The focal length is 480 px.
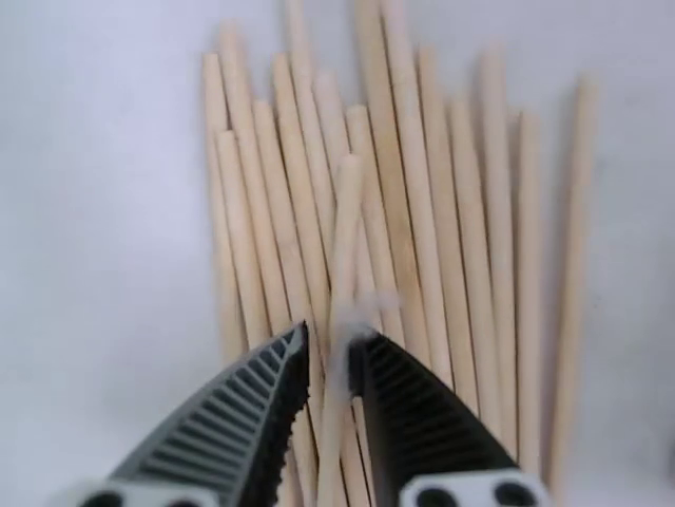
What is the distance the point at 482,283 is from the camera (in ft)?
0.379

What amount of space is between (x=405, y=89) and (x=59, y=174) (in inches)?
3.40

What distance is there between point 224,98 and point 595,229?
93 mm

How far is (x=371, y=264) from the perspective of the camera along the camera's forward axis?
0.118m

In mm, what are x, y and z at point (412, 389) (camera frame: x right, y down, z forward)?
(16, 29, 102)

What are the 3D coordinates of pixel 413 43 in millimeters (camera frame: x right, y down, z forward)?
(17, -47, 106)

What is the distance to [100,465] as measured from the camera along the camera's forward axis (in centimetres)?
13.9

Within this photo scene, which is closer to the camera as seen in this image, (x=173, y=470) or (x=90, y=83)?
(x=173, y=470)

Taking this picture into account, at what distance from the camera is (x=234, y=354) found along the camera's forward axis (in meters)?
0.124

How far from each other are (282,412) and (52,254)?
74 millimetres

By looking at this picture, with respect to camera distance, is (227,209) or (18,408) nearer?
(227,209)

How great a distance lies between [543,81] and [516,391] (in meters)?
0.077

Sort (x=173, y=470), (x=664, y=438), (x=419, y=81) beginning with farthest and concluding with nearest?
(x=664, y=438)
(x=419, y=81)
(x=173, y=470)

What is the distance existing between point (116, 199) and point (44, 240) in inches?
0.90

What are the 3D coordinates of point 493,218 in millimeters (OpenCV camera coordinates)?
(36, -9, 112)

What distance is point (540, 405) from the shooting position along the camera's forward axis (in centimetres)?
12.7

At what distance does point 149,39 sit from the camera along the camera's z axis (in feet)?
0.358

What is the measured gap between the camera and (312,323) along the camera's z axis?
0.397ft

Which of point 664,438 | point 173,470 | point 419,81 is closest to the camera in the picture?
point 173,470

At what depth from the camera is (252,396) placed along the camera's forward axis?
10.0 cm

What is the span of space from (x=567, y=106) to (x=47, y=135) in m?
0.123

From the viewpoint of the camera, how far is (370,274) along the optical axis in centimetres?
11.8

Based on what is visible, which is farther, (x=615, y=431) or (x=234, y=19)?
(x=615, y=431)
